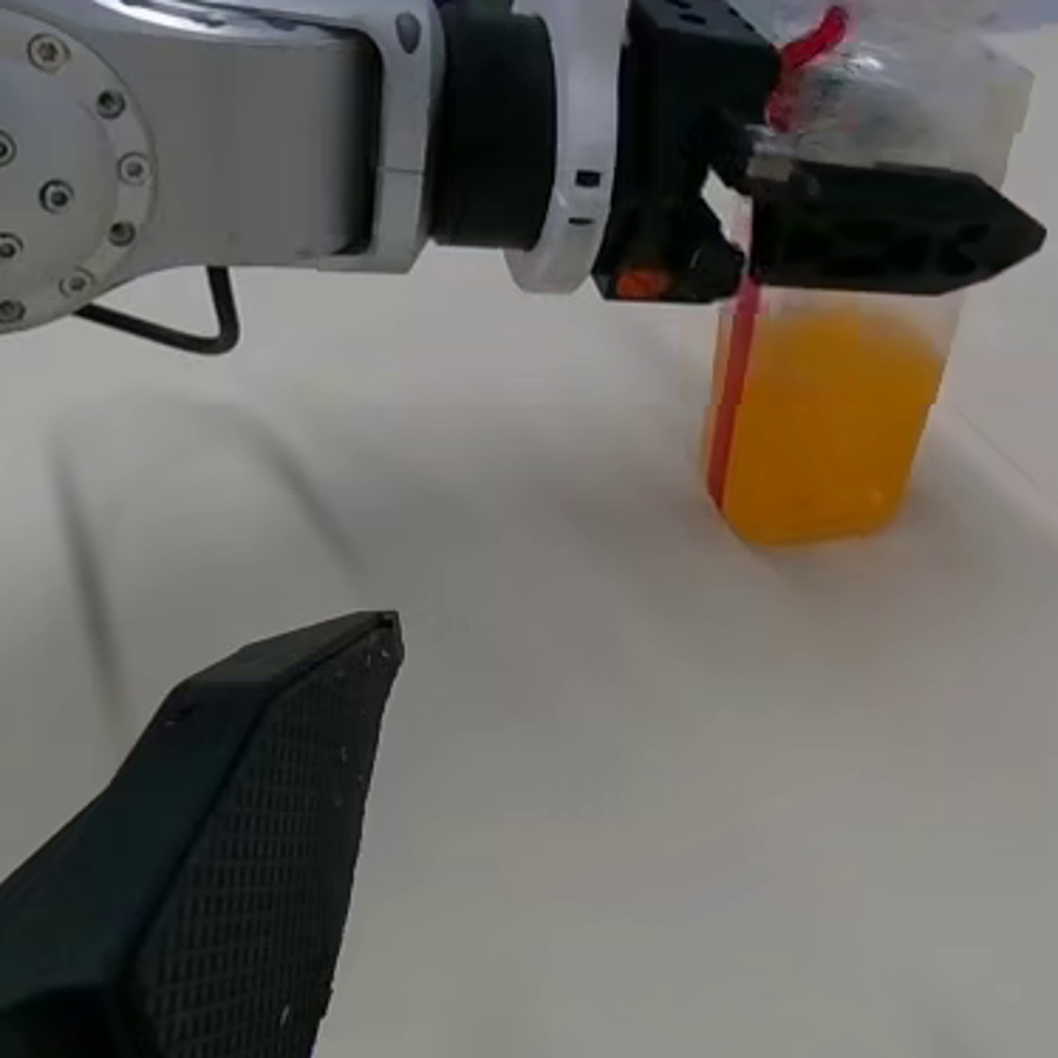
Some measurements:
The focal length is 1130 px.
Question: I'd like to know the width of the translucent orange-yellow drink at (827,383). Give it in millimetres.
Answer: 60mm

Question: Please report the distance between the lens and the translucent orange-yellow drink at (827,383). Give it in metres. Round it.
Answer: 0.29m

